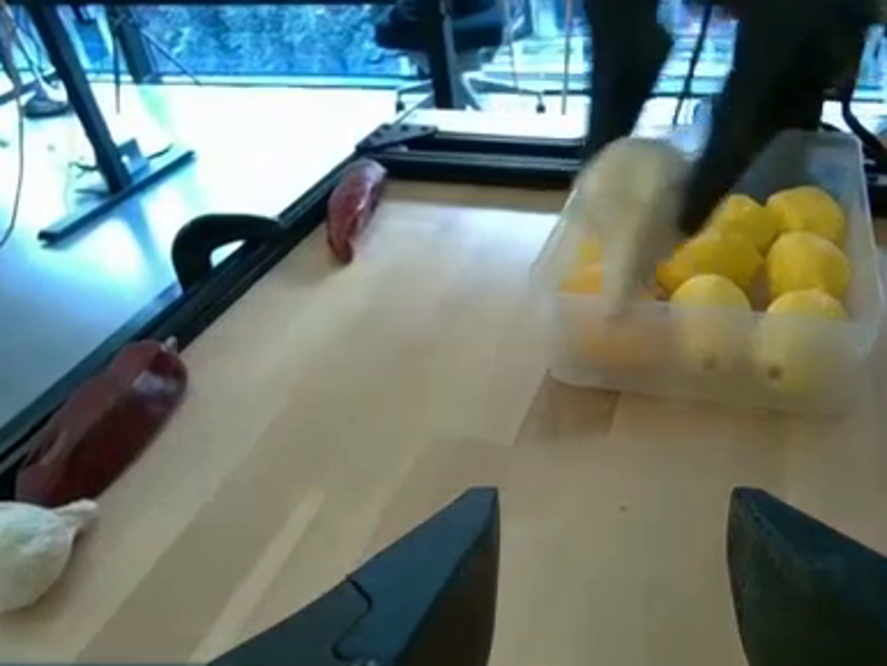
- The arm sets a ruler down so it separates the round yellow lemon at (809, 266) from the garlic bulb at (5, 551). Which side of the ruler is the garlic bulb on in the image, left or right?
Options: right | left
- left
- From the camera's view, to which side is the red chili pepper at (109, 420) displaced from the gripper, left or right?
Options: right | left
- left
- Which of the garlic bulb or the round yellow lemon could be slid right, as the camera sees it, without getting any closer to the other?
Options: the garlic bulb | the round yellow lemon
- the round yellow lemon
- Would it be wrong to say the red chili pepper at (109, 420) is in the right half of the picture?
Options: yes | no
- yes
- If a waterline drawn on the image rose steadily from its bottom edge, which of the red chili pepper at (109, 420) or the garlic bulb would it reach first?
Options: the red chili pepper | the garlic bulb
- the garlic bulb
